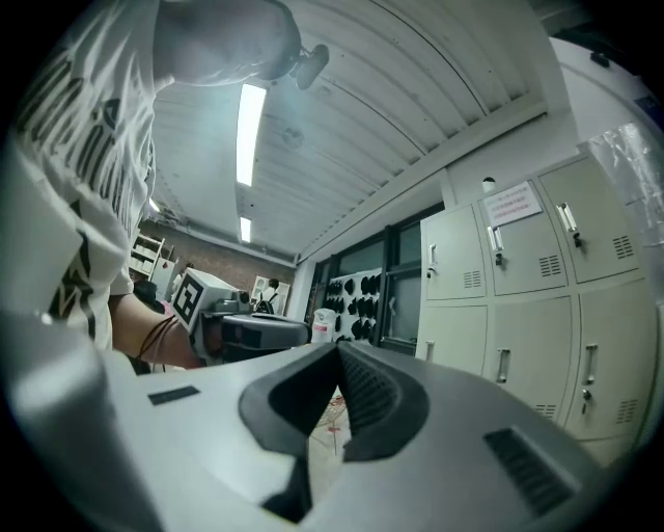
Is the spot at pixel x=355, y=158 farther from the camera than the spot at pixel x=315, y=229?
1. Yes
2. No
2
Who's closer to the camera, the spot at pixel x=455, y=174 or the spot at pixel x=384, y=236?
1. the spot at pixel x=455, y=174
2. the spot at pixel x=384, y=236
1
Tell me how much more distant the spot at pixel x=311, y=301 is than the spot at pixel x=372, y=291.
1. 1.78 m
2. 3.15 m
1
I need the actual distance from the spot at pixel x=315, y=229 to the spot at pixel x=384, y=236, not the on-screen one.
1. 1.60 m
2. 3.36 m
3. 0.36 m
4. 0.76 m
1
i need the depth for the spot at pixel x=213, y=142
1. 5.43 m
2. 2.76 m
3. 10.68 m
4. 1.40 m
4
